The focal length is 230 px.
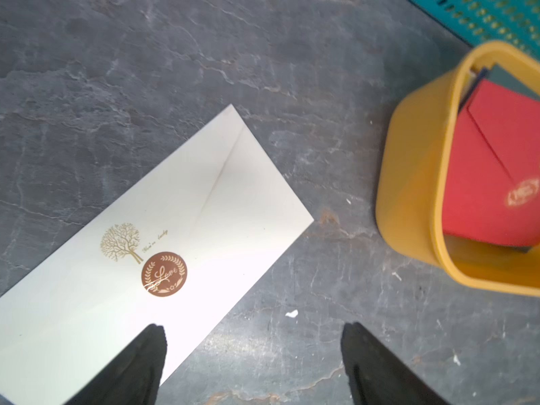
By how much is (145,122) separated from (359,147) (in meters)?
0.178

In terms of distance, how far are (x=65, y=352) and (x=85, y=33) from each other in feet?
0.622

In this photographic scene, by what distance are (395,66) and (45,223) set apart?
11.99 inches

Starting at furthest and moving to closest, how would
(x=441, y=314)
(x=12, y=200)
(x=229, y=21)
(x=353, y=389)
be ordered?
1. (x=441, y=314)
2. (x=229, y=21)
3. (x=12, y=200)
4. (x=353, y=389)

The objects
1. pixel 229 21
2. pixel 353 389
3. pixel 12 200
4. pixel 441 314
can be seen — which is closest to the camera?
pixel 353 389

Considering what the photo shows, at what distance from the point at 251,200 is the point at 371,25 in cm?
18.6

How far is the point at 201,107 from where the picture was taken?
0.161 m

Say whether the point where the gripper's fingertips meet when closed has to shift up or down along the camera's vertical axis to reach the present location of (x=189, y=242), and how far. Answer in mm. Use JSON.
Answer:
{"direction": "up", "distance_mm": 24}

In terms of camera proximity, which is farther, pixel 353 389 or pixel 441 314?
pixel 441 314

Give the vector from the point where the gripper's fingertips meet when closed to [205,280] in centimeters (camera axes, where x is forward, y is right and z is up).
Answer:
(7.1, -4.1, -0.4)

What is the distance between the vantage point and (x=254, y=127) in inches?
6.95

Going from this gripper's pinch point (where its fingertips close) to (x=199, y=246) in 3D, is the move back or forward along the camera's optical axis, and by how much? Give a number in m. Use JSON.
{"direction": "forward", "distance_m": 0.069}

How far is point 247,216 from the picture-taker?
0.176 metres

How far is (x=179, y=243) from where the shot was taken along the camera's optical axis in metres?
0.158

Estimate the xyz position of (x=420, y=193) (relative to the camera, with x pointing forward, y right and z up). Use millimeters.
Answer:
(169, 105, 6)

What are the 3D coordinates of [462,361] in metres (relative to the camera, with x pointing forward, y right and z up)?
(0.277, 0.220, -0.171)

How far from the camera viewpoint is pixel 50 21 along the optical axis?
0.126 meters

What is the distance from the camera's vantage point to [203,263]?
0.165 metres

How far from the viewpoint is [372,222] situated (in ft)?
0.730

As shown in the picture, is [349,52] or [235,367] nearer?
[235,367]

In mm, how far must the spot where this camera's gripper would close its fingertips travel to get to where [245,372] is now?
115

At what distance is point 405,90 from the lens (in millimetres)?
232

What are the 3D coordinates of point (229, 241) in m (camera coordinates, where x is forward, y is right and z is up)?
(0.172, -0.032, -0.028)

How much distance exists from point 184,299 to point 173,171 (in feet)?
0.285

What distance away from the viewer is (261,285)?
183mm

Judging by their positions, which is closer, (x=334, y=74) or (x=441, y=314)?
(x=334, y=74)

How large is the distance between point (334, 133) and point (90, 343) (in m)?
0.234
